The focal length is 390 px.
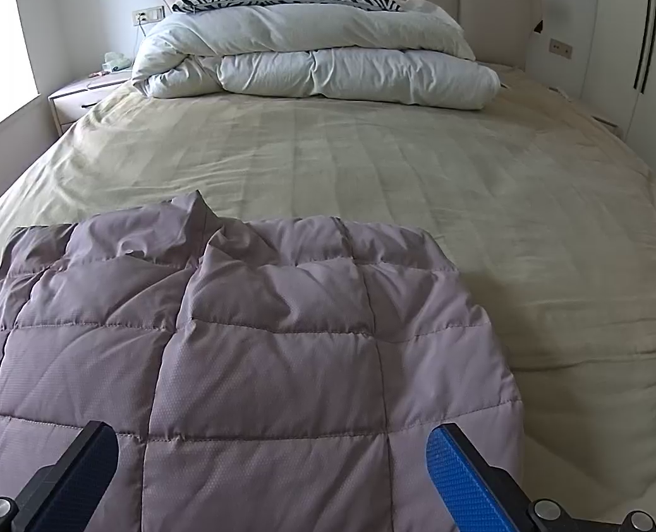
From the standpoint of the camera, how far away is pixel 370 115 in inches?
32.75

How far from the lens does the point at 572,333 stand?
37.8 cm

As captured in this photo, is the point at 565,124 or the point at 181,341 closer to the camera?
the point at 181,341

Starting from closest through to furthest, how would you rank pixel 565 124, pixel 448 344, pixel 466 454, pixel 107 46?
1. pixel 466 454
2. pixel 448 344
3. pixel 565 124
4. pixel 107 46

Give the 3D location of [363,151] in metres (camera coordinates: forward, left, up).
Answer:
(0.678, -0.066, 0.207)

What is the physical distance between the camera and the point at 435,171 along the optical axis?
63.9cm

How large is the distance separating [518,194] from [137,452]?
25.99 inches

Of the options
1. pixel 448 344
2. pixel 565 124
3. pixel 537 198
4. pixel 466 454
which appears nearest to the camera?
pixel 466 454

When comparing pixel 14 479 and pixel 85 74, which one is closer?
pixel 14 479

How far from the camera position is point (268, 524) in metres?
0.163

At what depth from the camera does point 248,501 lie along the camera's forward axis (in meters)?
0.168

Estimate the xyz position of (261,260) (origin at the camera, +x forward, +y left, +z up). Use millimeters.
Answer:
(309, 53, 4)

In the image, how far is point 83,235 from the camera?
303 millimetres

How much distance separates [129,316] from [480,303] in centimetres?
34.7

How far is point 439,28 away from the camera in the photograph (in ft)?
2.756

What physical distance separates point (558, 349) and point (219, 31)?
0.953m

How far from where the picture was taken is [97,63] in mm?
1600

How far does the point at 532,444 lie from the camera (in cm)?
27.9

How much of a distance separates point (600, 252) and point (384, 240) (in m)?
0.417

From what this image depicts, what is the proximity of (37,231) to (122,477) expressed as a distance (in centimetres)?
28.7

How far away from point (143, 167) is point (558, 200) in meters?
0.728

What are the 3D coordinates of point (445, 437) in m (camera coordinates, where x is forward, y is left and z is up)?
(0.099, -0.035, -0.047)

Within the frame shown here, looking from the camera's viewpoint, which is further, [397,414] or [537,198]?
[537,198]
